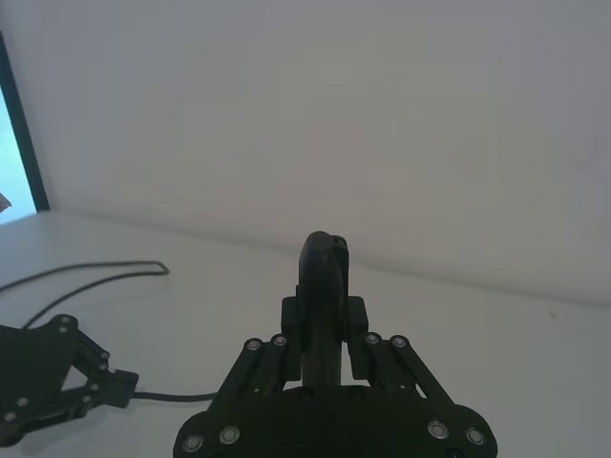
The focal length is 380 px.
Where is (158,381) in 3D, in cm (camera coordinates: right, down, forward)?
(-13.2, 13.5, 33.0)

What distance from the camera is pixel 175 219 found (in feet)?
2.073

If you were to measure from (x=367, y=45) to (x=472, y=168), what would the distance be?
19.7 cm

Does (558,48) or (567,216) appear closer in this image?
(558,48)

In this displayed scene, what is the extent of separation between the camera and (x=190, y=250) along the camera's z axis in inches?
22.34

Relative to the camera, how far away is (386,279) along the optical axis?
1.663 feet

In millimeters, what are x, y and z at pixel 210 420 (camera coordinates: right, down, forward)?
(-27, 53, 103)

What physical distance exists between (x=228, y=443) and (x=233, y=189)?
503 mm

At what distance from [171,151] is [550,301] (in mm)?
580

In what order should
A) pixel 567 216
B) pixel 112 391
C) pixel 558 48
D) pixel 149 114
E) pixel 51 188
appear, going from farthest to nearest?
pixel 51 188 → pixel 149 114 → pixel 567 216 → pixel 558 48 → pixel 112 391

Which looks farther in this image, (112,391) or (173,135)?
(173,135)

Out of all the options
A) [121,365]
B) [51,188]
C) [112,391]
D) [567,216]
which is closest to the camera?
[112,391]

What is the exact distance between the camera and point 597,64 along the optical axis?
1.274 feet

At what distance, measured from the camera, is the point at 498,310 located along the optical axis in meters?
0.456

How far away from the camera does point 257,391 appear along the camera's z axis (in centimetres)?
12.5

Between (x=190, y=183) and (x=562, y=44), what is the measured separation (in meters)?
0.513

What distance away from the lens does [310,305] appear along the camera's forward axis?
15.3cm

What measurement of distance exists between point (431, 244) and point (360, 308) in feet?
1.274

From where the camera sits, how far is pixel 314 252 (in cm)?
15.1

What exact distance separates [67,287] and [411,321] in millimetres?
416

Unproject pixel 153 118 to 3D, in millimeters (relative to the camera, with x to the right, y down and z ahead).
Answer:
(-234, -168, 567)

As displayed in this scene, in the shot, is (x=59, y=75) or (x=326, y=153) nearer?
(x=326, y=153)

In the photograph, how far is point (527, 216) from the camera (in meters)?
0.468
